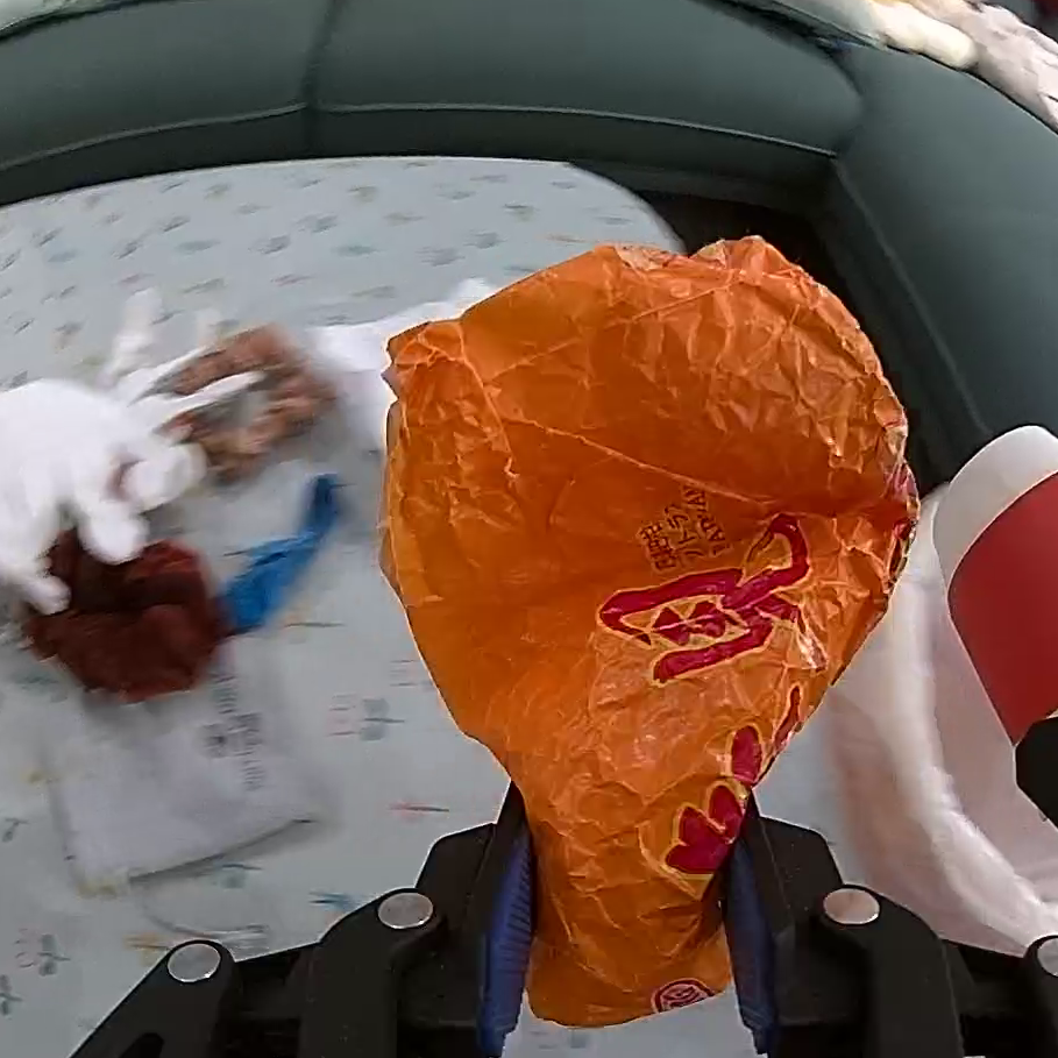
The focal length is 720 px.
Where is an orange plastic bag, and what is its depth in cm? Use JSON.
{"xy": [652, 501], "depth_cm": 10.6}
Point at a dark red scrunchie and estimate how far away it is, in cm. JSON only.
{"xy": [141, 632], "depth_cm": 20.5}
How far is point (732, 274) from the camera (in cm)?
9.7
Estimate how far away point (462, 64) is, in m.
0.638
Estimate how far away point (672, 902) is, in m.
0.093
